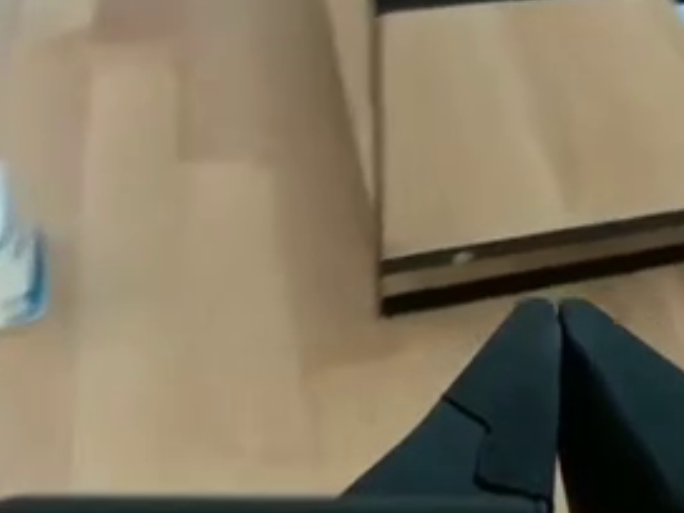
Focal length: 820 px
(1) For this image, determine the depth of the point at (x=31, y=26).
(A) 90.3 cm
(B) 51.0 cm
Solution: (B)
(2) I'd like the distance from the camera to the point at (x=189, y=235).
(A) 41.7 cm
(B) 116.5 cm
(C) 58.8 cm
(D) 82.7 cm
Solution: (A)
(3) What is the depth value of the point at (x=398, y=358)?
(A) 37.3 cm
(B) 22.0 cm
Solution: (A)
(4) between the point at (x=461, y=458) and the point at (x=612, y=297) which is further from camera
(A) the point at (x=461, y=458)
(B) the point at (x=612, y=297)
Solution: (B)
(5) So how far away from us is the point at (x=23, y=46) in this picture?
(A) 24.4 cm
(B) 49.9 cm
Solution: (B)
